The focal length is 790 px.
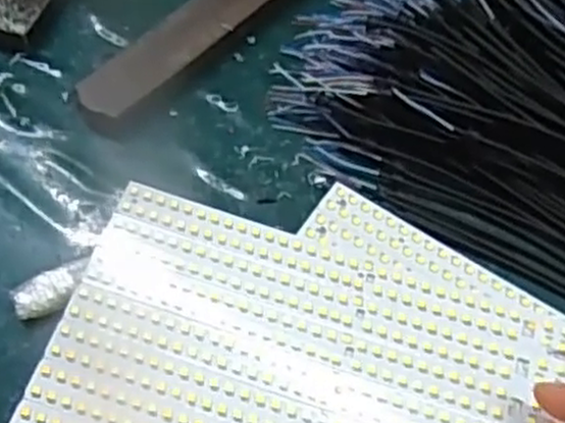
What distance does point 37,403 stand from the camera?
31.0 centimetres

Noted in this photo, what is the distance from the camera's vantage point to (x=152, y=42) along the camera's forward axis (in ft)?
1.458

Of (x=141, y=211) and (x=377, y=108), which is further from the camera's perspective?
(x=377, y=108)

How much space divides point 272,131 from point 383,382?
16.6 centimetres

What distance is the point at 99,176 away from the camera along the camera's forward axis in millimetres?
418

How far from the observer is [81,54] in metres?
0.461

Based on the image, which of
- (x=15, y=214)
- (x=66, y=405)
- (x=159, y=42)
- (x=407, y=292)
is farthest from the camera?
(x=159, y=42)

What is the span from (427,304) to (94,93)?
0.699 feet

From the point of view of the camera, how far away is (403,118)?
0.421 meters

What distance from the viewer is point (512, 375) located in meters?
0.333

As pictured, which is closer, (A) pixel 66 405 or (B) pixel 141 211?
(A) pixel 66 405

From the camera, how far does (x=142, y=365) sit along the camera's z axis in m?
0.322

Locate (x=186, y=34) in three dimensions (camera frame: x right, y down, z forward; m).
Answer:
(-0.055, -0.102, 0.448)

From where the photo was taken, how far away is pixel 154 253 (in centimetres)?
34.7

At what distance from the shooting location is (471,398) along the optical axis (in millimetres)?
328

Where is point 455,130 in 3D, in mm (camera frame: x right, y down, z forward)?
(88, -41, 408)

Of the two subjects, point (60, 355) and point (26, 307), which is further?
point (26, 307)

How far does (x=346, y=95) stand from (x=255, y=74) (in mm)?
63

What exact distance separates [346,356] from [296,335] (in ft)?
0.074

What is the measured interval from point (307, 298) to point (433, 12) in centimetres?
16.5

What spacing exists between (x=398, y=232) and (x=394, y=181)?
59 mm

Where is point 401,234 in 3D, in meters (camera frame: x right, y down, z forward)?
(0.054, 0.011, 0.365)

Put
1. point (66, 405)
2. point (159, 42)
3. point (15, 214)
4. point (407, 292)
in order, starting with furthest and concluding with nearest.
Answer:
point (159, 42), point (15, 214), point (407, 292), point (66, 405)
